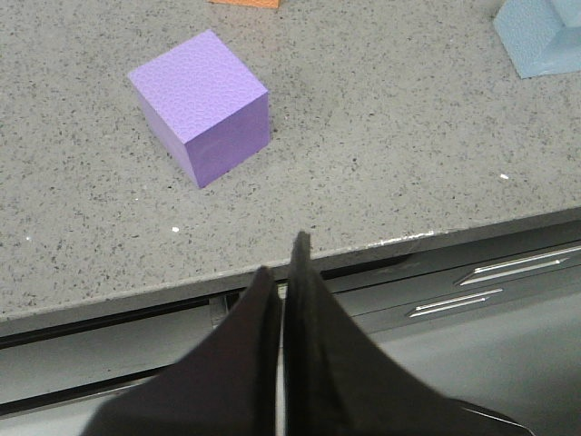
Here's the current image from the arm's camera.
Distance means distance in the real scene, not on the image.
Operator: Straight-line distance, point 43,32 to point 349,76?
Robot: approximately 0.239m
Operator: i need the depth for point 24,125
Robot: approximately 0.311m
Operator: Point 440,353 or point 408,133, farther from camera?
Robot: point 440,353
Operator: How far is point 349,76 from me, looking through this camera?
Robot: approximately 0.342m
Operator: Let me check the distance from point 24,125 to point 149,303.
Robot: approximately 0.153m
